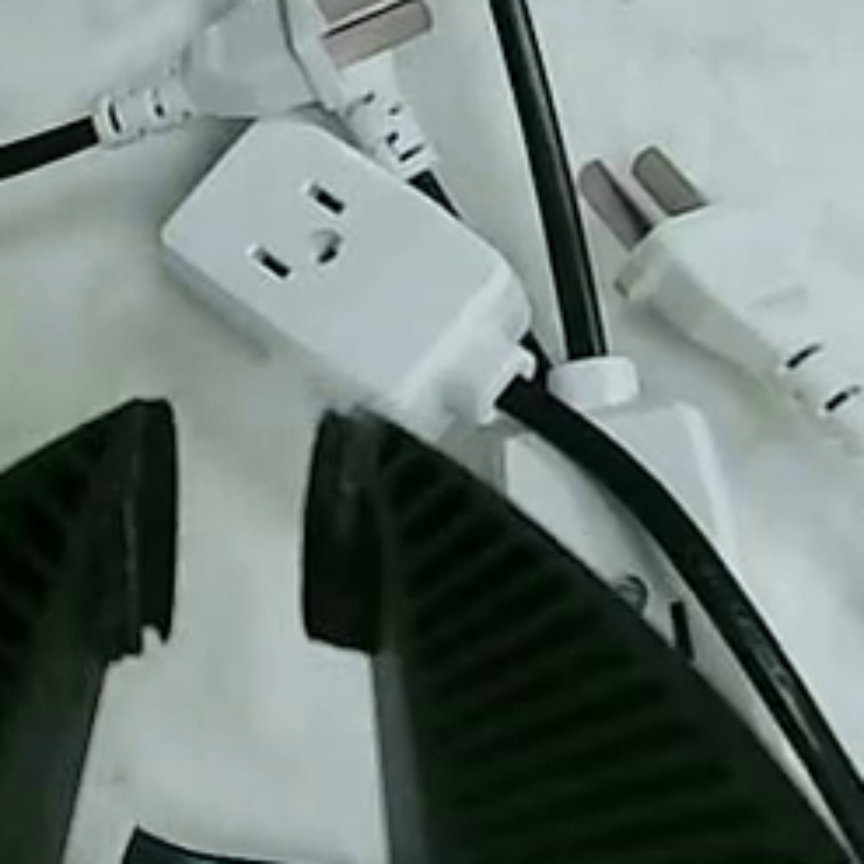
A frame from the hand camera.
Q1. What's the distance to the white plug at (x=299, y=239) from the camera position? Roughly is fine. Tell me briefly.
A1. Roughly 23 centimetres from the viewpoint.

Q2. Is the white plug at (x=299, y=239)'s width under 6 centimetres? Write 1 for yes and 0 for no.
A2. 1

